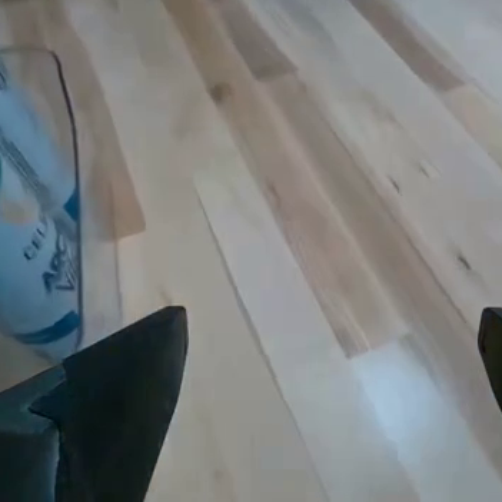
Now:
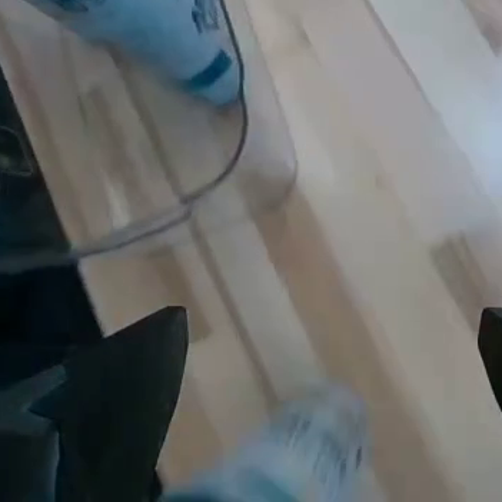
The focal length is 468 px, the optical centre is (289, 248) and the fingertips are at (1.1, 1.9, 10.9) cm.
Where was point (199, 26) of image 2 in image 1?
[49, 286]
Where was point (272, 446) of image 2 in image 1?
out of view
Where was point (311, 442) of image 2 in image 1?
out of view
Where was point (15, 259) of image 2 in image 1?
out of view
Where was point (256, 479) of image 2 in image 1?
out of view
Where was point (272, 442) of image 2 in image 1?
out of view
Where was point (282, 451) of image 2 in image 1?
out of view
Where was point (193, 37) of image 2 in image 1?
[40, 296]
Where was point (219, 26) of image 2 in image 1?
[74, 288]
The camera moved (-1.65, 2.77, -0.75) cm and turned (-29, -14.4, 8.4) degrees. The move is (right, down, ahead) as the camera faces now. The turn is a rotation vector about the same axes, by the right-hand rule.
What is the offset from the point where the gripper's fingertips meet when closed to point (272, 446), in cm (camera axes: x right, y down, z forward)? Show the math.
Match in image 1: out of view, so can't triangulate
Estimated depth ≈ 18.3 cm
Right of the camera = (x - centre x) * depth / focal length = (272 - 289) * 18.3 / 468 = -0.7 cm
Down from the camera = (y - centre y) * depth / focal length = (446 - 248) * 18.3 / 468 = 7.7 cm
Offset = (right, down, depth) - fingertips = (-0.7, 7.7, 18.3) - (1.1, 1.9, 10.9) = (-1.8, 5.8, 7.4) cm
Between the fingers? no
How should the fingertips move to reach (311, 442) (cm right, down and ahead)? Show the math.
Match in image 1: out of view, so can't triangulate
Estimated depth ≈ 19.2 cm
Right of the camera = (x - centre x) * depth / focal length = (311 - 289) * 19.2 / 468 = 0.9 cm
Down from the camera = (y - centre y) * depth / focal length = (442 - 248) * 19.2 / 468 = 8.0 cm
Offset = (right, down, depth) - fingertips = (0.9, 8.0, 19.2) - (1.1, 1.9, 10.9) = (-0.2, 6.1, 8.3) cm
Between the fingers? no
